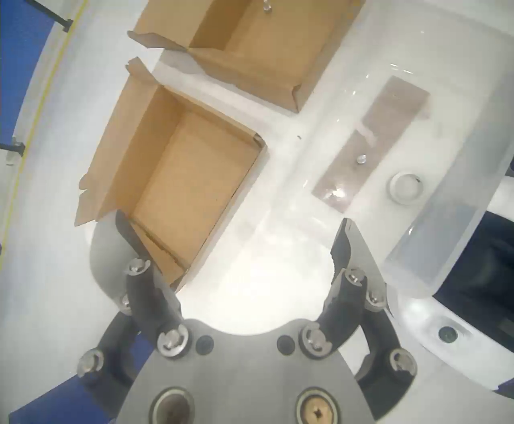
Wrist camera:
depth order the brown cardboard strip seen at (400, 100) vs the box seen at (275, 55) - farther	box
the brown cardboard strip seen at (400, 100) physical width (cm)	6
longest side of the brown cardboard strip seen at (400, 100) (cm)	22
